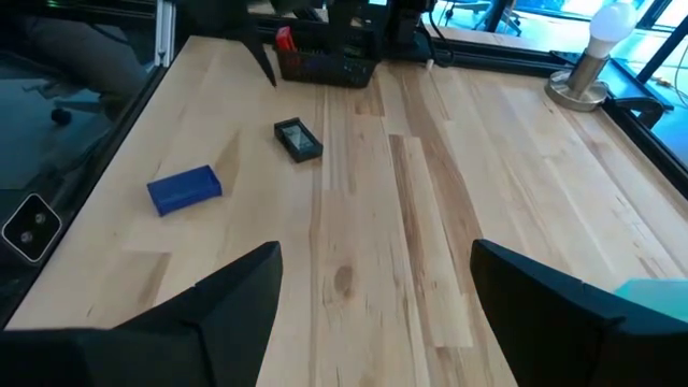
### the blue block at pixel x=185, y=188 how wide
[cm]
Just about 3.6 centimeters.

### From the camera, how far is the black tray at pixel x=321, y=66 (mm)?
Somewhere near 504 millimeters.

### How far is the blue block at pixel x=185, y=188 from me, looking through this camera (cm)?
That's 34.1 centimeters.

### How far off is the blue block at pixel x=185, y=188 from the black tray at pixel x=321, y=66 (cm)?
It comes to 27.1 centimeters.

